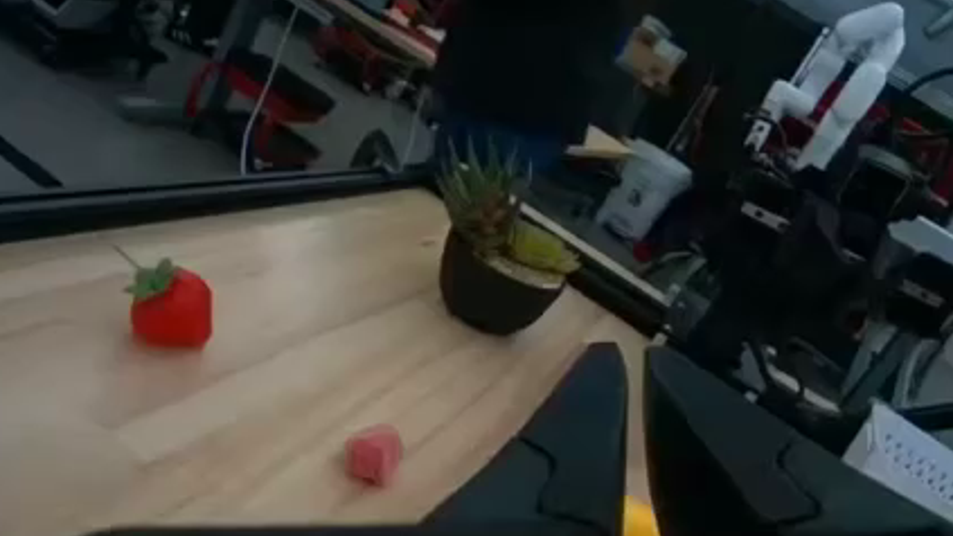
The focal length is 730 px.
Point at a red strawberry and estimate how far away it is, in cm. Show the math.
Location: (167, 289)
Opposite edges: (168, 260), (168, 345)
Span in the image = 345 - 260 = 85 px
Actual span ≈ 4.3 cm
Distance from the camera = focal length × actual span / span in the image = 730 × 4.3 / 85 = 36.9 cm
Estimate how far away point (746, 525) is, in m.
0.063
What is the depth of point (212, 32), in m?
3.071
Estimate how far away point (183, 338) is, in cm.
36.3
